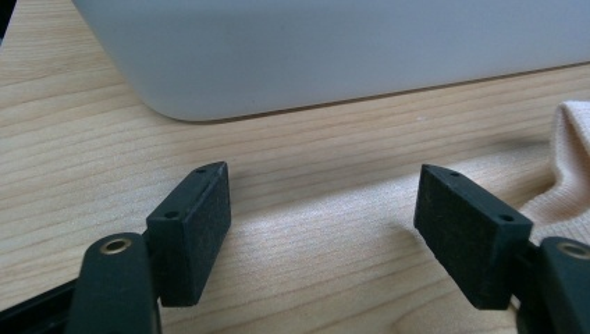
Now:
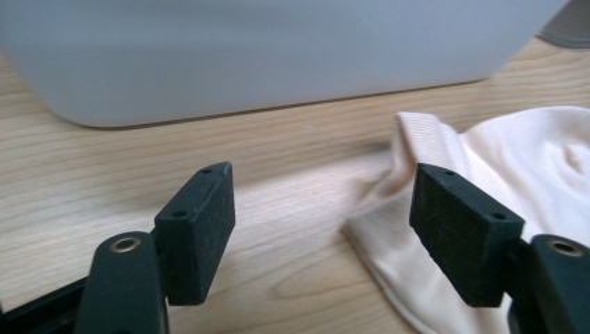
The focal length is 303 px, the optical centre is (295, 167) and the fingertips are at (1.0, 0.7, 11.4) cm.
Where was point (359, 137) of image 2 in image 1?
[487, 131]
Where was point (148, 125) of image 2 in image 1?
[242, 118]
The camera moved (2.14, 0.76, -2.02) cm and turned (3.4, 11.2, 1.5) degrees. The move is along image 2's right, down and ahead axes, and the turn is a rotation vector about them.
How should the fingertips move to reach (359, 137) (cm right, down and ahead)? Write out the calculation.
In image 1: (487, 131)
Lens distortion: small
With the camera's turn undone = (487, 131) rotated by (-3.4, -11.2, -1.5) degrees = (411, 148)
Disparity in x = 411 - 359 = 52 px
Pixels from centre = 411 - 295 = 116 px
Depth = (focal length · move right - pixels from centre · move ahead) / disparity = (303 · 2.14 - 116 · (-2.02)) / 52 = (648.42 - (-234.32)) / 52 = 882.74 / 52 = 17.0 cm
Right of the camera = (x - centre x) · depth / focal length = (359 - 295) · 17.0 / 303 = 3.6 cm
Down from the camera = (y - centre y) · depth / focal length = (137 - 167) · 17.0 / 303 = -1.7 cm
Offset = (right, down, depth) - fingertips = (3.6, -1.7, 17.0) - (1.0, 0.7, 11.4) = (2.6, -2.4, 5.6) cm
Between the fingers? no
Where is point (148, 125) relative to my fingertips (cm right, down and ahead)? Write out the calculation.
In image 1: (242, 118)
Lens distortion: small
With the camera's turn undone = (242, 118) rotated by (-3.4, -11.2, -1.5) degrees = (178, 136)
Disparity in x = 178 - 148 = 30 px
Pixels from centre = 178 - 295 = -117 px
Depth = (focal length · move right - pixels from centre · move ahead) / disparity = (303 · 2.14 - (-117) · (-2.02)) / 30 = (648.42 - 236.34) / 30 = 412.08 / 30 = 13.7 cm
Right of the camera = (x - centre x) · depth / focal length = (148 - 295) · 13.7 / 303 = -6.6 cm
Down from the camera = (y - centre y) · depth / focal length = (125 - 167) · 13.7 / 303 = -1.9 cm
Offset = (right, down, depth) - fingertips = (-6.6, -1.9, 13.7) - (1.0, 0.7, 11.4) = (-7.6, -2.6, 2.3) cm
Between the fingers? no
